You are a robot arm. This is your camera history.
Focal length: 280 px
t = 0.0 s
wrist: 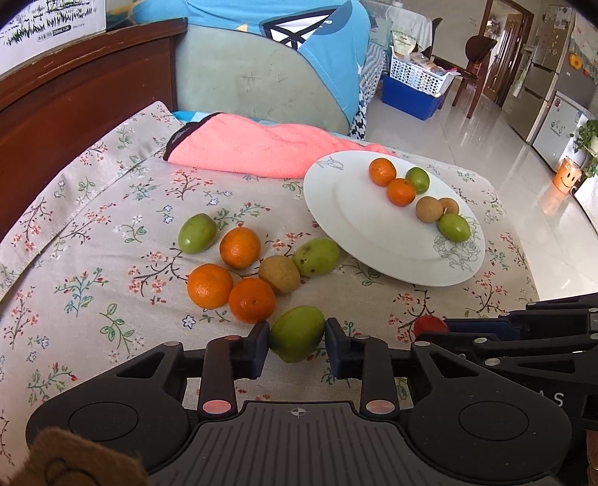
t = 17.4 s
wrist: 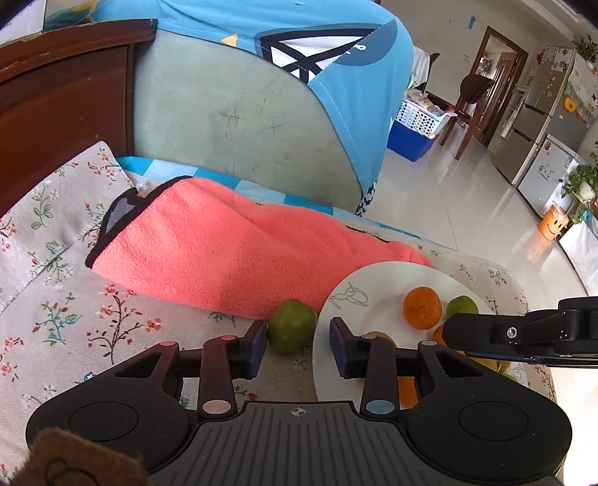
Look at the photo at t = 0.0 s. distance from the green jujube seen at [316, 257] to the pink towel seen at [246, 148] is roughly 173 mm
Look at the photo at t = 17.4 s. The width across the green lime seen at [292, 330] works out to 29 mm.
